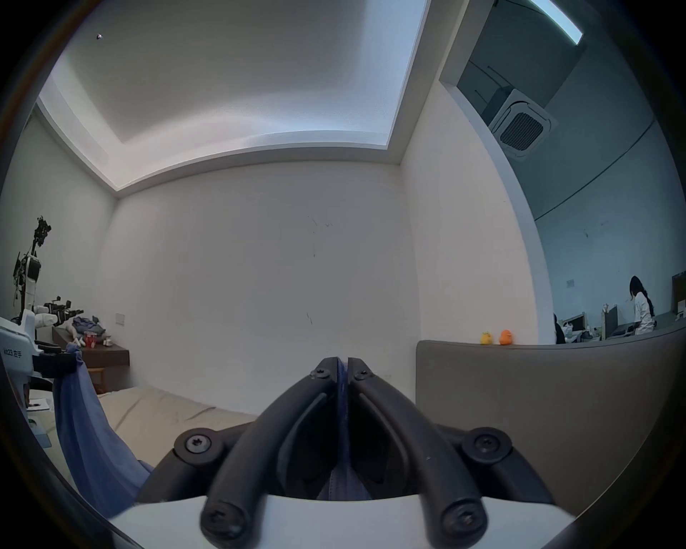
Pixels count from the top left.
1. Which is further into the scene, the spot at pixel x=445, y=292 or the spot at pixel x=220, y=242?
spot at pixel x=220, y=242
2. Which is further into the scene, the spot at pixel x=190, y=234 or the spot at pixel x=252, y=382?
spot at pixel x=190, y=234
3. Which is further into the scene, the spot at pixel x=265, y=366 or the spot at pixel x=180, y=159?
spot at pixel x=180, y=159
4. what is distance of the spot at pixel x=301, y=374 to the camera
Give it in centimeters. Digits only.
106.0
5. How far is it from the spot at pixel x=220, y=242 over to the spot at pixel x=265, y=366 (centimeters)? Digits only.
89.5
